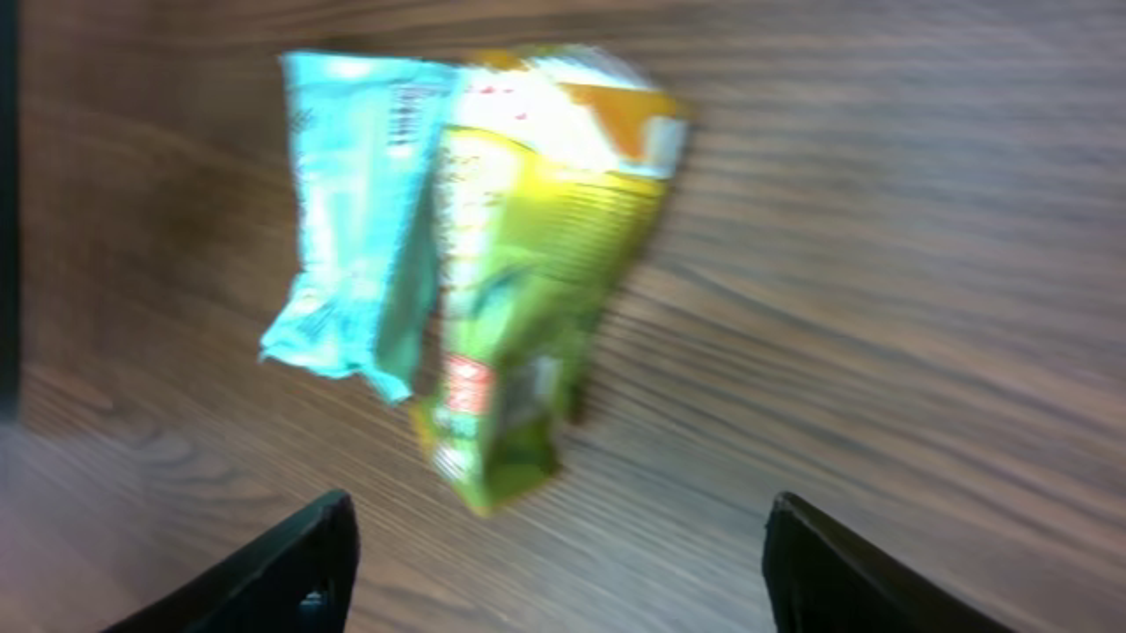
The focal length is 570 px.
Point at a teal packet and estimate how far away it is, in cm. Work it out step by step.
Position in the image: (370, 102)
Edge pixels: (346, 375), (371, 58)
Size in pixels = √((371 − 346)² + (375 − 58)²) = 318 px
Physical size ≈ 12.4 cm
Depth = focal length × physical size / size in pixels = 570 × 12.4 / 318 = 22.2 cm
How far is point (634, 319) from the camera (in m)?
0.200
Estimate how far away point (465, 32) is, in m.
0.214
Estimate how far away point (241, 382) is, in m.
0.286
